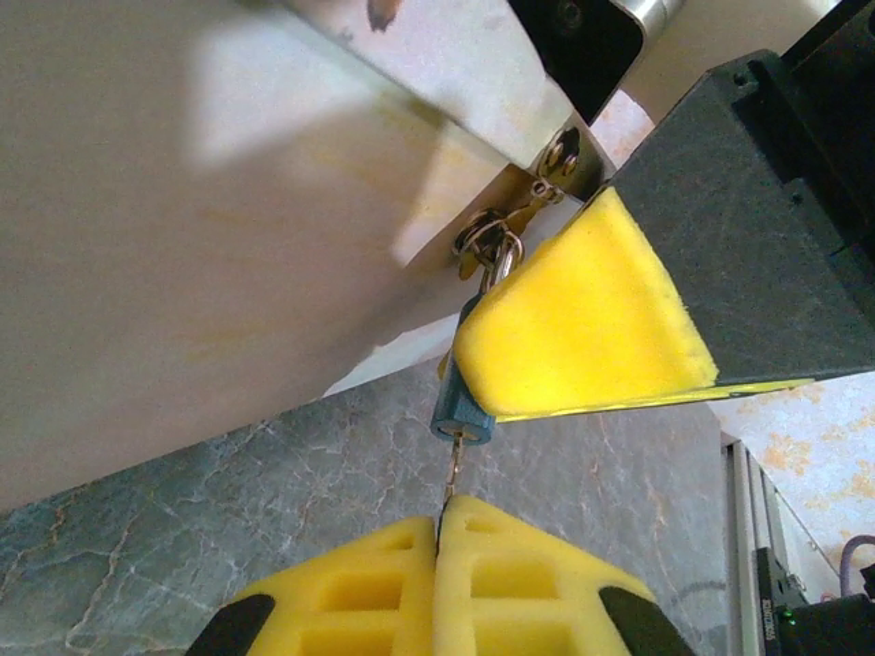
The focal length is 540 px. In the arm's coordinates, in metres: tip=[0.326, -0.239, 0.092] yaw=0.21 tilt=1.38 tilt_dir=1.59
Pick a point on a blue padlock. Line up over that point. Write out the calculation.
Blue padlock: pixel (458, 414)
Where the gripper would land: (211, 642)
Error right in the picture ≈ -0.006 m, ignoring height (the point only appears right of the landing spot because of the viewpoint)
Error up in the picture ≈ 0.016 m
Picture right, in the arm's axes = (cos(yaw), sin(yaw)) = (cos(0.21), sin(0.21)) = (0.978, 0.208)
Picture up, in the arm's axes = (-sin(yaw), cos(yaw)) = (-0.208, 0.978)
Move = error right * picture right + error up * picture up = -0.006 * (0.978, 0.208) + 0.016 * (-0.208, 0.978) = (-0.009, 0.014) m
Goal = tip + move = (0.326, -0.239) + (-0.009, 0.014) = (0.317, -0.225) m
Distance to move = sqrt((-0.009)^2 + 0.014^2) = 0.017 m
Lined up before moving (within 0.02 m)? 0.017 < 0.02, so yes
